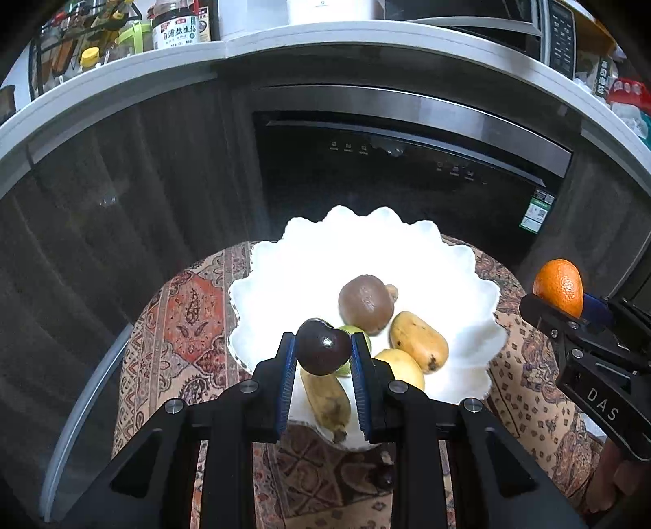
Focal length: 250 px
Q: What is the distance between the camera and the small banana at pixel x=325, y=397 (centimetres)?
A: The small banana at pixel x=325, y=397 appears at a camera distance of 18.0cm.
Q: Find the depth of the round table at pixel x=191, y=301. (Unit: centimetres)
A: In camera coordinates, the round table at pixel x=191, y=301 has a depth of 31.6cm.
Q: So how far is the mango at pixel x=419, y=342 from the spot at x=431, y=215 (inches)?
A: The distance separating the mango at pixel x=419, y=342 and the spot at x=431, y=215 is roughly 11.6in.
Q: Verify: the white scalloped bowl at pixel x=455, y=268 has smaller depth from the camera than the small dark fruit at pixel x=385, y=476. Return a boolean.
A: false
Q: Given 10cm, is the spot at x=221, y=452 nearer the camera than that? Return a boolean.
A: true
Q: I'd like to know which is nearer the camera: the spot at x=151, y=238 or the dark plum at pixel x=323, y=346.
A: In the comparison between the spot at x=151, y=238 and the dark plum at pixel x=323, y=346, the closer to the camera is the dark plum at pixel x=323, y=346.
